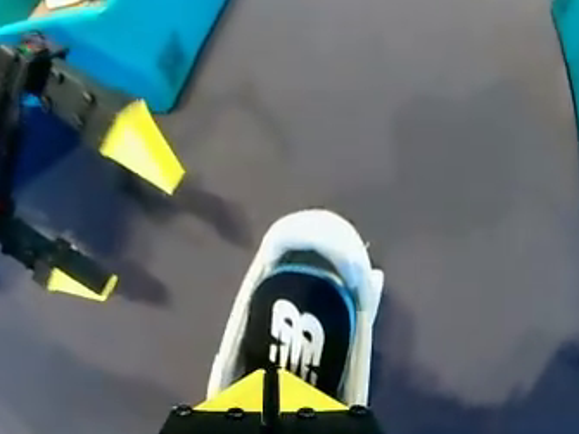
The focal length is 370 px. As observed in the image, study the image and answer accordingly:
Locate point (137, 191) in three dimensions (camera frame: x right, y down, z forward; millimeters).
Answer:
(-136, -24, 305)

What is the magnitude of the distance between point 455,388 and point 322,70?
29.7 cm

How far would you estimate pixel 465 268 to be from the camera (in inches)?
10.26

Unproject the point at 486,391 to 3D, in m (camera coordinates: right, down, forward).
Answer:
(0.157, 0.134, 0.231)

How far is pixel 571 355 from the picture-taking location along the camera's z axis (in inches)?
8.98

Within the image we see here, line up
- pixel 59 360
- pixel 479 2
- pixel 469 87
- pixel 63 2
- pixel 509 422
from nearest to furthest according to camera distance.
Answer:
pixel 509 422 → pixel 59 360 → pixel 469 87 → pixel 479 2 → pixel 63 2

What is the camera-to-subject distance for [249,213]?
289 millimetres

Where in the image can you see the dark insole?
(296, 334)

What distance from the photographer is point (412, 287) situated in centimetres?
26.1

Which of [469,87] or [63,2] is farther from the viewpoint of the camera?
[63,2]

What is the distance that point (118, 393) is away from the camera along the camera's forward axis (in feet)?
0.841

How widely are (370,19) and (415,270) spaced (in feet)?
0.850

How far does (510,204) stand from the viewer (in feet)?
0.888

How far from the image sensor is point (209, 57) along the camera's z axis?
13.38 inches

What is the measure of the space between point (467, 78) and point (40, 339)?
48.5 cm

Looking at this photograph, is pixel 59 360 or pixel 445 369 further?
pixel 59 360

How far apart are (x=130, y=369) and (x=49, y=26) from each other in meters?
0.283

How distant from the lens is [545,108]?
29.3cm
